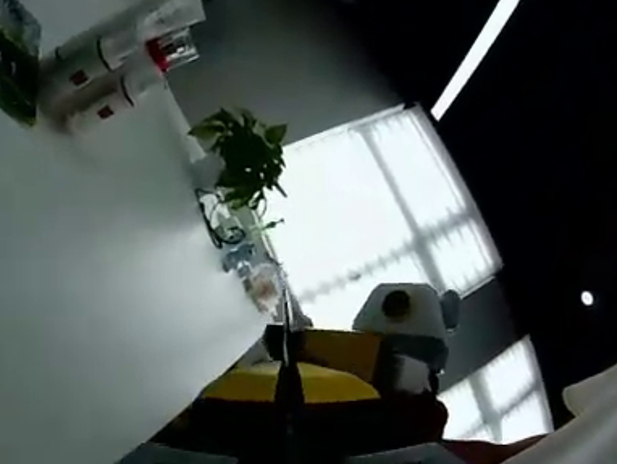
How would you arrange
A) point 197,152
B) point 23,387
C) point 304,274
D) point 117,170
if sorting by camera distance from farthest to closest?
point 304,274, point 197,152, point 117,170, point 23,387

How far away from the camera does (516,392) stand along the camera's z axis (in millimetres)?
2511

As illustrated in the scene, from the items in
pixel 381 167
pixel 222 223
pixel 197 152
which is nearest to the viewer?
pixel 222 223

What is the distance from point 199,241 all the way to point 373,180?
6.887 feet

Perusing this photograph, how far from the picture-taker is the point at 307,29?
9.416 feet

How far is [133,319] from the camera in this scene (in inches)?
12.02

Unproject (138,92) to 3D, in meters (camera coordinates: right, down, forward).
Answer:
(-0.173, -0.140, 0.297)

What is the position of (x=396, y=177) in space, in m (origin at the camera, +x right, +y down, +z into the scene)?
(0.732, -0.445, 2.740)

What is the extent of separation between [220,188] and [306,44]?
2.343m

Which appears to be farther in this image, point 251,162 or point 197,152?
point 197,152

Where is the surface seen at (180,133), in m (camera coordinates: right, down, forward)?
(-0.483, -0.368, 1.185)

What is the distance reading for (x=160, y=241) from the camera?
50.3 centimetres

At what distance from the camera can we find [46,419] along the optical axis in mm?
128

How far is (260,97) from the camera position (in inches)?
105.55

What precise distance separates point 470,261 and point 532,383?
1470mm

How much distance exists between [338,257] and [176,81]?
2023mm

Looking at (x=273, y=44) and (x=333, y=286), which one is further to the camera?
(x=273, y=44)

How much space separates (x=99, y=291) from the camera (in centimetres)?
26.0

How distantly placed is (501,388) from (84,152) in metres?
3.336

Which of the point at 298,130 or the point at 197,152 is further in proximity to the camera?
the point at 298,130

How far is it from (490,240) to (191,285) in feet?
9.259

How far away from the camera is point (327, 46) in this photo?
286.0 centimetres

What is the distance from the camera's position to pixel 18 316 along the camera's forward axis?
14.4cm
